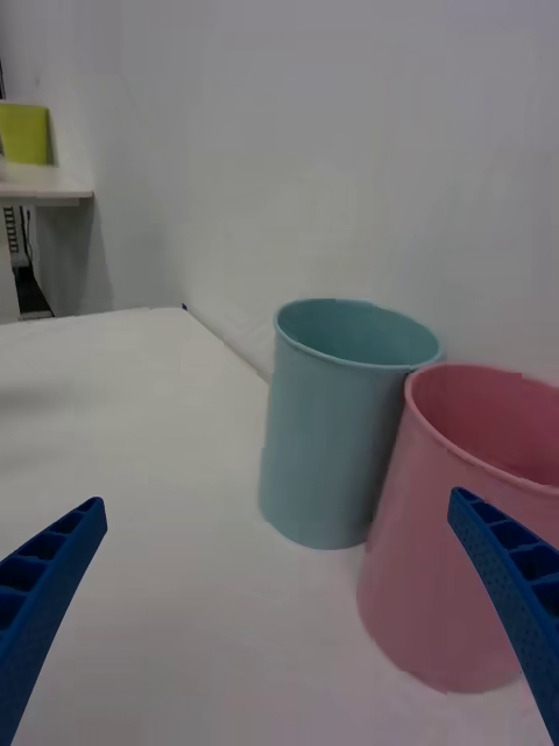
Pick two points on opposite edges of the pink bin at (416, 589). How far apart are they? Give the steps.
Actual size ≈ 26.7 cm
Opposite edges: (429, 684), (504, 370)
Apparent size = √((504 - 429)² + (684 - 370)²) = 323 px
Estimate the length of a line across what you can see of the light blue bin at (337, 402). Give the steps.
Actual size ≈ 26.4 cm
Opposite edges: (277, 530), (371, 305)
Apparent size = √((371 - 277)² + (530 - 305)²) = 244 px
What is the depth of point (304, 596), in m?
0.428
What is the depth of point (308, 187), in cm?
61.4
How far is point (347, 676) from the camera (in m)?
0.367
